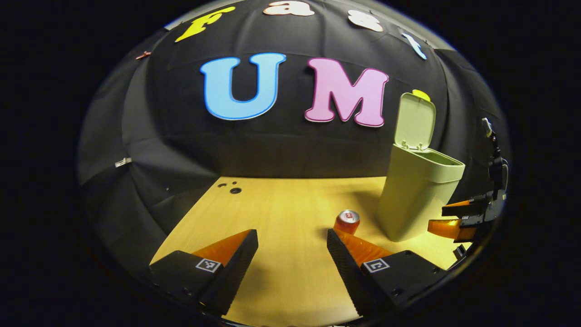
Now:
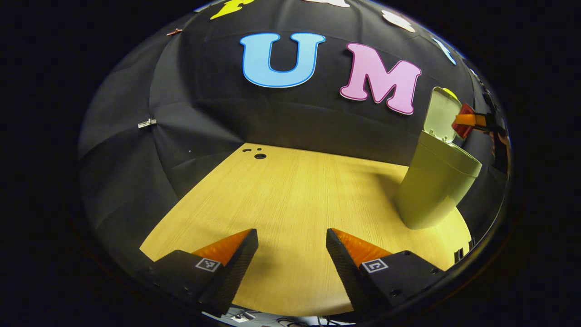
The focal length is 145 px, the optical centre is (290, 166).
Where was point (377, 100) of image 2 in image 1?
[345, 118]
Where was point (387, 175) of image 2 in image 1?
[365, 192]
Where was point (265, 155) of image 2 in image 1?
[240, 189]
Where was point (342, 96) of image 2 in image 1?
[308, 120]
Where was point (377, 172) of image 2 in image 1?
[355, 190]
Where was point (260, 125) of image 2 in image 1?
[231, 158]
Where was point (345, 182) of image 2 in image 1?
[323, 207]
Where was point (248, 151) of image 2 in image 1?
[223, 185]
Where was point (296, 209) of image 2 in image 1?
[275, 243]
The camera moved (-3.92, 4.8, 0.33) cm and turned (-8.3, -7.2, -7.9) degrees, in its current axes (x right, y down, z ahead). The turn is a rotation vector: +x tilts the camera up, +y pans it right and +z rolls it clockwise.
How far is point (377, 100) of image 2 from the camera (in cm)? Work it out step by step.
Same point in image 1: (345, 118)
Lens distortion: too large to triangulate
Estimated depth ≈ 45.5 cm
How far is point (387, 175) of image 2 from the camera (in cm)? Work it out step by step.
Same point in image 1: (365, 192)
Lens distortion: too large to triangulate
Estimated depth ≈ 57.3 cm
